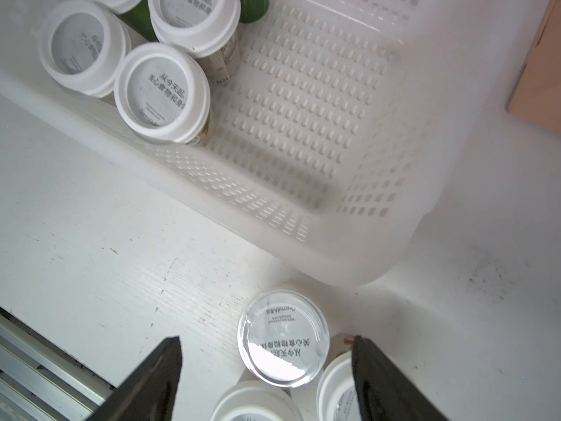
Question: I need the width of the yogurt cup near (163, 97).
Answer: approximately 7.1 cm

Question: Which sits in front relative to the camera, the yogurt cup near (163, 97) or the white perforated basket?
Answer: the yogurt cup

Question: Measure the white perforated basket near (349, 103) to the yogurt cup near (163, 97), straight line.
Answer: approximately 18.0 cm

